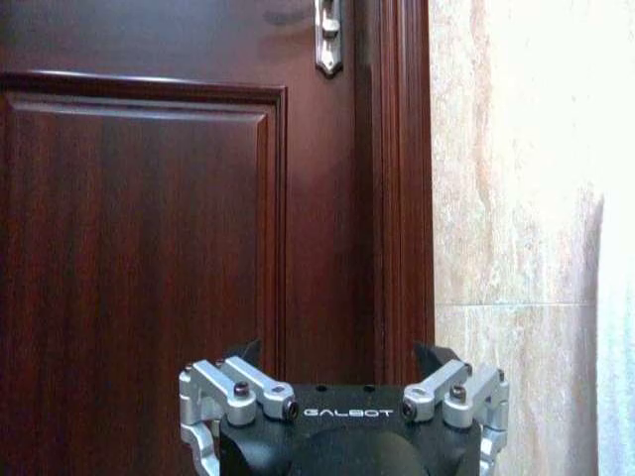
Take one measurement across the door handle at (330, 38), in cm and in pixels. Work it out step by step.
Actual span: about 4.1 cm
Opposite edges: (315, 38), (340, 38)
Span in the image = 340 - 315 = 25 px
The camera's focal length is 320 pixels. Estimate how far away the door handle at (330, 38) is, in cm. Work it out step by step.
Distance from the camera = focal length * actual span / span in the image = 320 * 4.1 / 25 = 52.5 cm
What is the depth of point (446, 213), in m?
0.45
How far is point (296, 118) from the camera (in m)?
0.53
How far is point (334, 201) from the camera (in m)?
0.53
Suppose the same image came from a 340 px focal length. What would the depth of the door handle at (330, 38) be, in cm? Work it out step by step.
Distance from the camera = focal length * actual span / span in the image = 340 * 4.1 / 25 = 55.8 cm
